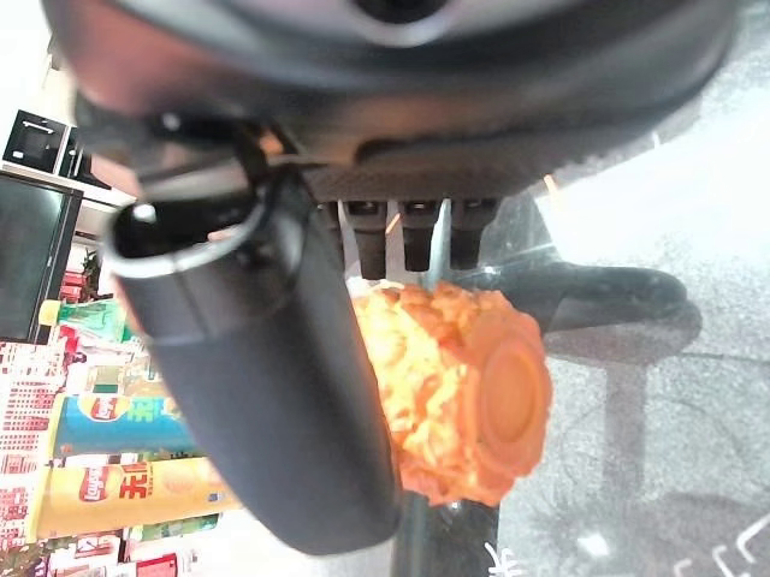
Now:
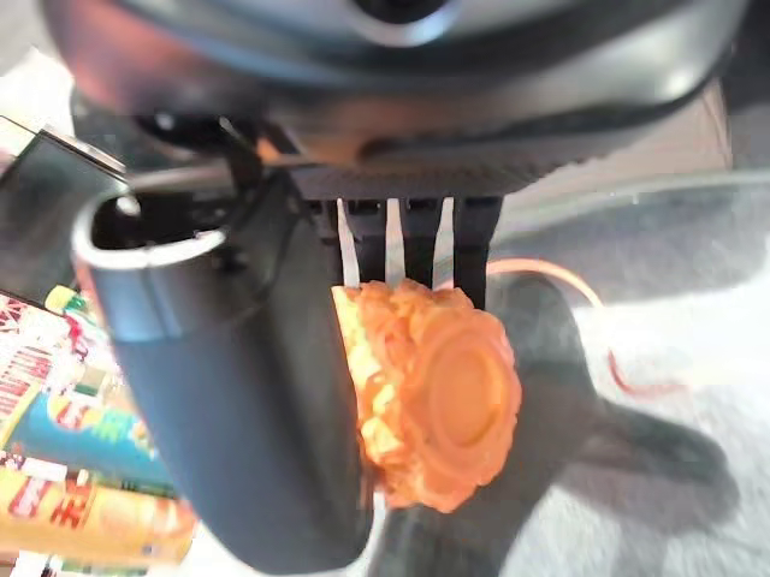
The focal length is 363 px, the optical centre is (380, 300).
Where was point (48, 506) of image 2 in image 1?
[114, 486]
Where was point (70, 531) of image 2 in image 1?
[141, 500]
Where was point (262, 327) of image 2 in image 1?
on the gripper
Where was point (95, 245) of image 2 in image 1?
on the gripper
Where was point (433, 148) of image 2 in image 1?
on the gripper
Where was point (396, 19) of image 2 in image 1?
on the gripper
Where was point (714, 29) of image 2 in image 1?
on the gripper
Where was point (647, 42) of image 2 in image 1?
on the gripper
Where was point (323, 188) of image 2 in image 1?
on the gripper
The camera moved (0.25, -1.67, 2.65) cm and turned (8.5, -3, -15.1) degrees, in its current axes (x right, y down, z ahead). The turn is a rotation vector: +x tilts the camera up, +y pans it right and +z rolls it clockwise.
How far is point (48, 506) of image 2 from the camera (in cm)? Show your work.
Same point in image 1: (114, 486)
Lens distortion: small
Corrected for the turn = (114, 486) rotated by (-8.5, 3, 15.1) degrees = (77, 470)
Shift in y = 470 - 506 = -36 px
Pixels from centre = 470 - 300 = 170 px
Depth = (focal length * move down - pixels from centre * move ahead) / shift = (363 * (-1.67) - 170 * 2.65) / (-36) = (-606.21 - 450.5) / (-36) = -1056.71 / (-36) = 29.4 cm
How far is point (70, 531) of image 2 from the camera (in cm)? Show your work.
Same point in image 1: (141, 500)
Lens distortion: small
Corrected for the turn = (141, 500) rotated by (-8.5, 3, 15.1) degrees = (97, 494)
Shift in y = 494 - 531 = -37 px
Pixels from centre = 494 - 300 = 194 px
Depth = (focal length * move down - pixels from centre * move ahead) / shift = (363 * (-1.67) - 194 * 2.65) / (-37) = (-606.21 - 514.1) / (-37) = -1120.31 / (-37) = 30.3 cm
